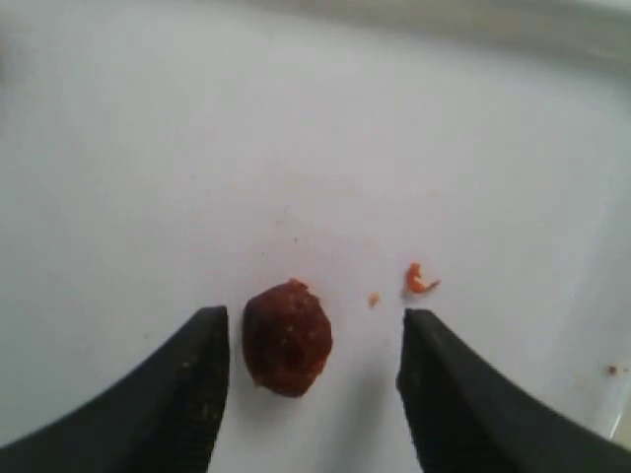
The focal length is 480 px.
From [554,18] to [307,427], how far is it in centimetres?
13.3

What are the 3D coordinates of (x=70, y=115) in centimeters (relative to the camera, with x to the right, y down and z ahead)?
(-6.3, -2.6, 12.7)

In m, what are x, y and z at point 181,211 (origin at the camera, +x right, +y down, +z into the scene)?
(-0.036, -0.001, 0.134)

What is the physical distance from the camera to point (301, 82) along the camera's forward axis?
126 millimetres

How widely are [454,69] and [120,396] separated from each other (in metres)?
0.106

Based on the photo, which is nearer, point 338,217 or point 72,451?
point 72,451

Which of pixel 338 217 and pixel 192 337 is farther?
pixel 338 217

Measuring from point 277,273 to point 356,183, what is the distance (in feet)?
0.112

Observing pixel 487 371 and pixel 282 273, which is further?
pixel 282 273

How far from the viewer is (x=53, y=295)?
139 mm

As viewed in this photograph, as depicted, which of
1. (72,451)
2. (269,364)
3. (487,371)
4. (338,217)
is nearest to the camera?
(72,451)

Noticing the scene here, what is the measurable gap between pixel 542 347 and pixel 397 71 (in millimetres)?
91

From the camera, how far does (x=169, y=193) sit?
132 millimetres

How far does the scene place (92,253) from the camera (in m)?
0.136

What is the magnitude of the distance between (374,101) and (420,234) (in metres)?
0.039

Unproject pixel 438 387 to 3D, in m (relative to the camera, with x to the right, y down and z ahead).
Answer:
(0.023, 0.032, 0.091)

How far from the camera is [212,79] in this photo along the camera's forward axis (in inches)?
4.94

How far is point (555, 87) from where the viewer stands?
12.8cm

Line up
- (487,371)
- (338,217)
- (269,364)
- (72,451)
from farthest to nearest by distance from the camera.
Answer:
(338,217) > (269,364) > (487,371) > (72,451)

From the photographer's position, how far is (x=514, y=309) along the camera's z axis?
143mm

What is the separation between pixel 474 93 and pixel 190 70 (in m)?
0.074

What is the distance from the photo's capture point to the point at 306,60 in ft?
0.410

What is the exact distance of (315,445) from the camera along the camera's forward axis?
152 millimetres
